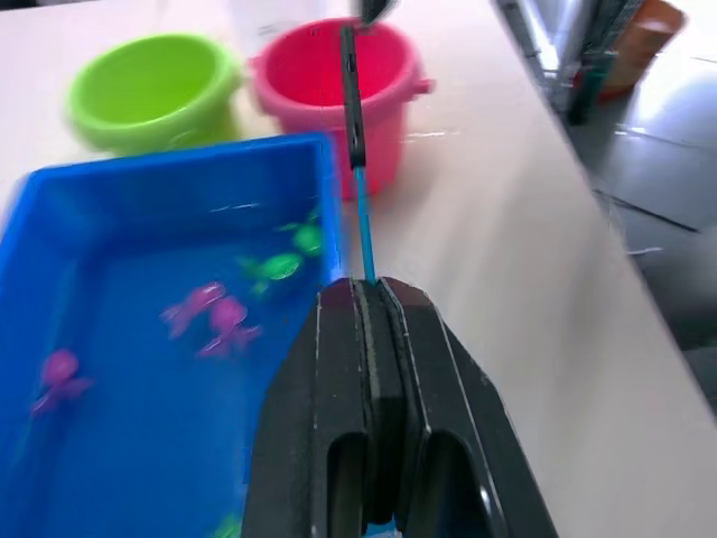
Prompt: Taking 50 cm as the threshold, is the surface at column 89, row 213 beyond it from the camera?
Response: No

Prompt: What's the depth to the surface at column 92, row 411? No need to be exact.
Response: Approx. 26 cm

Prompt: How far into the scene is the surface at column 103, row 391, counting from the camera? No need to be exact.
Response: Approx. 27 cm

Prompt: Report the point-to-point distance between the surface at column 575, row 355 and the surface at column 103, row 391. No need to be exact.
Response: Approx. 29 cm

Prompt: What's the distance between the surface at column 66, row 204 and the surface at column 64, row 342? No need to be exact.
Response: Approx. 9 cm

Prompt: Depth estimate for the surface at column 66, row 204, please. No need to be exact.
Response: Approx. 29 cm

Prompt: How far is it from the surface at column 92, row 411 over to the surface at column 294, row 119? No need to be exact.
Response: Approx. 22 cm

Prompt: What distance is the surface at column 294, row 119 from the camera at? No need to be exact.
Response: Approx. 29 cm

